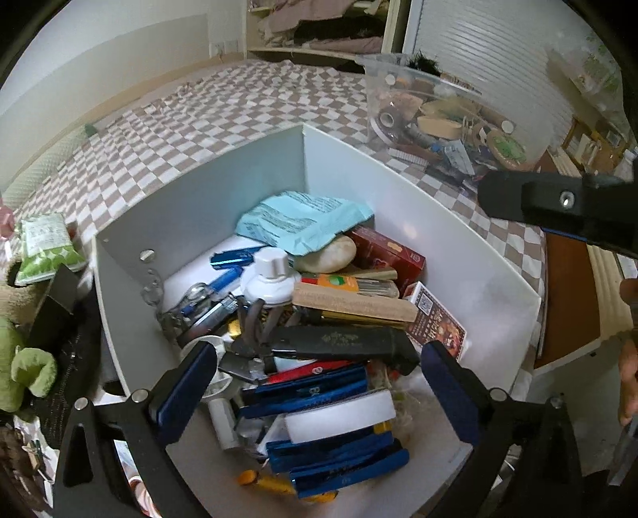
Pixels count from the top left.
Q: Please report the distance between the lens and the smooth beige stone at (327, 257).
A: 207 mm
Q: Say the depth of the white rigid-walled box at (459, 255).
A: 189 mm
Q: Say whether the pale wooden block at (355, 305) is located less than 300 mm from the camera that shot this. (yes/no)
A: Yes
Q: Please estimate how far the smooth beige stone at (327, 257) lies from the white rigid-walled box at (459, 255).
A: 117 mm
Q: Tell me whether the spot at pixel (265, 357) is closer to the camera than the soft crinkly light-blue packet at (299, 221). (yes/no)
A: Yes
